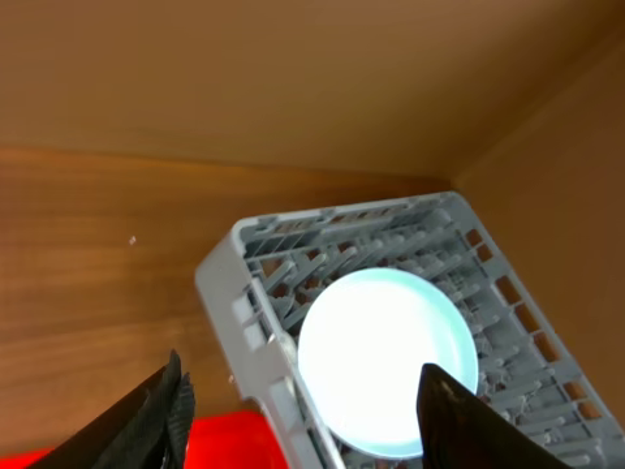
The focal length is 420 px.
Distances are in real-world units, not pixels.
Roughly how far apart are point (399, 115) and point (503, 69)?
183 millimetres

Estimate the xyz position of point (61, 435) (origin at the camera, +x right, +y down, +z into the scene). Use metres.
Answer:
(-0.216, 0.174, 0.357)

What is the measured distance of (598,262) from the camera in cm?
75.9

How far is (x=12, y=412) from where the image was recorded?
0.349 metres

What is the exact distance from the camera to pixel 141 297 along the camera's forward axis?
18.13 inches

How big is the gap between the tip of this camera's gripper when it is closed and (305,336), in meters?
0.332

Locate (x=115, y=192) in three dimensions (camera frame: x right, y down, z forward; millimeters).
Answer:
(-242, -52, 513)

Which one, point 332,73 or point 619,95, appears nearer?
point 332,73

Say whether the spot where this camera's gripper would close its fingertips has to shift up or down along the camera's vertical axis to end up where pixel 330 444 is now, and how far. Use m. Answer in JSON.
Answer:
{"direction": "down", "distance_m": 0.152}

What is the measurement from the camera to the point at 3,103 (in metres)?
0.427

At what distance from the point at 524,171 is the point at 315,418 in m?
0.689

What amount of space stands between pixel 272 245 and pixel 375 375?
7.70 inches

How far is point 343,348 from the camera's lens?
0.444m

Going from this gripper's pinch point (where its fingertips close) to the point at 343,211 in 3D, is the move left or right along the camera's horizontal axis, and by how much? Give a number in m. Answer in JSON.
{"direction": "right", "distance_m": 0.043}

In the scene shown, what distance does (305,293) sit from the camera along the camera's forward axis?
22.02 inches

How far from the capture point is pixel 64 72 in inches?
16.59

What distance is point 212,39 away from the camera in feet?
1.482

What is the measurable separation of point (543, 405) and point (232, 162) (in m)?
0.632

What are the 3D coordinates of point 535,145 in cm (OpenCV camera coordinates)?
(43.4, -17.4, 82.4)

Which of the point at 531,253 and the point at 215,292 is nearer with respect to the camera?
the point at 215,292

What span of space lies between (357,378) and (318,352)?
0.052 metres

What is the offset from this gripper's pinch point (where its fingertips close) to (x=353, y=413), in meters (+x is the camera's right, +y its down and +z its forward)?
(0.042, 0.142, 0.319)

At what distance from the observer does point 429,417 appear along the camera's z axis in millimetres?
87

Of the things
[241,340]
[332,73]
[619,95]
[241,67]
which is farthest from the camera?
[619,95]

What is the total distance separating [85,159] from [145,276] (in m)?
0.172

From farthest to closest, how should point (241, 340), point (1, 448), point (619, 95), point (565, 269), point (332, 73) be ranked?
point (565, 269) > point (619, 95) > point (332, 73) > point (241, 340) > point (1, 448)
